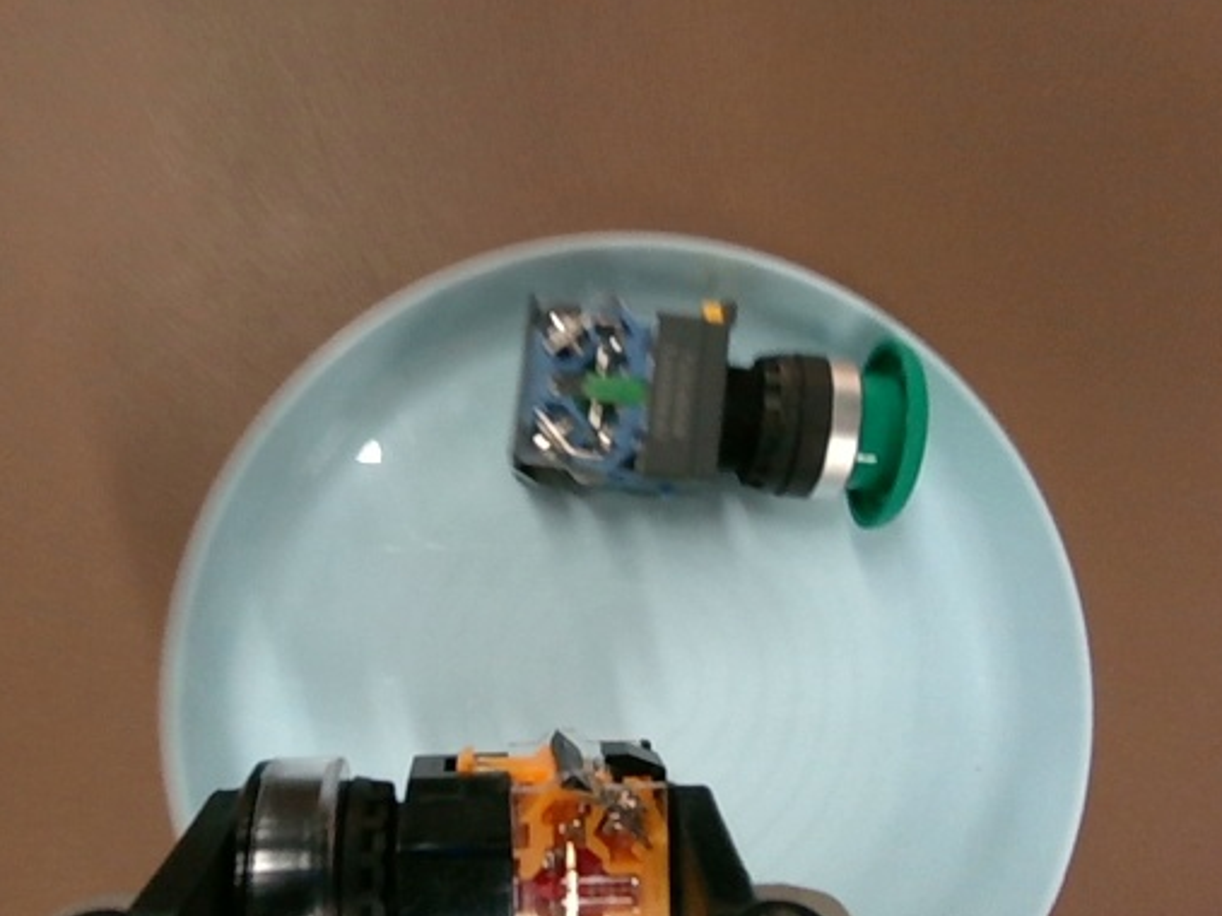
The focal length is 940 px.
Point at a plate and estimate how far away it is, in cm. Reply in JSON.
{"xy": [871, 693], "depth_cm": 20.3}
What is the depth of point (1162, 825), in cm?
20.4
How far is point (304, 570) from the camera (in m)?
0.199
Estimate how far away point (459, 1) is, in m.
0.216
